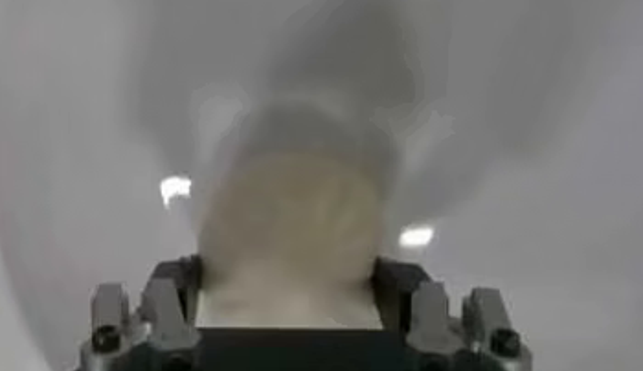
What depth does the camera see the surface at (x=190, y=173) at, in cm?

23.7

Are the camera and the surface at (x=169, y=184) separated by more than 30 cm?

no

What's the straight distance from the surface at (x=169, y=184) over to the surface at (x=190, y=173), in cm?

0.9

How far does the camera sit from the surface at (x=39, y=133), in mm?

217

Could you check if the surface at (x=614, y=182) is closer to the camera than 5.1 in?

no

